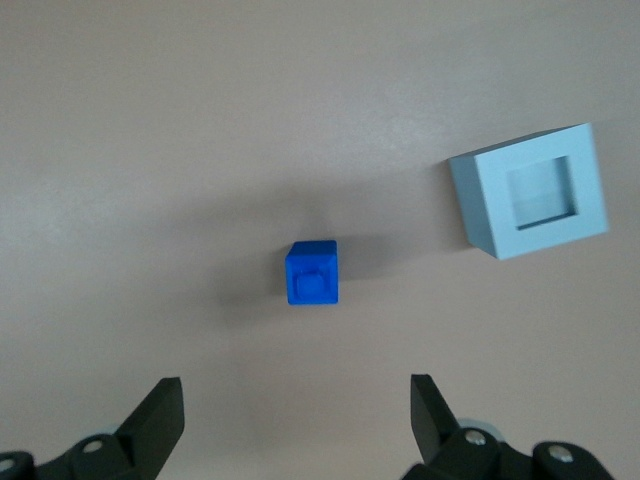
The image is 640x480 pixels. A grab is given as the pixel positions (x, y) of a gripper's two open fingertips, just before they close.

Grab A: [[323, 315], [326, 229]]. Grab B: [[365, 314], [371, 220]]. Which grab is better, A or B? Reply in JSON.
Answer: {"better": "A", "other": "misses"}

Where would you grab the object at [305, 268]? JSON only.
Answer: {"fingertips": [[277, 273], [350, 272]]}

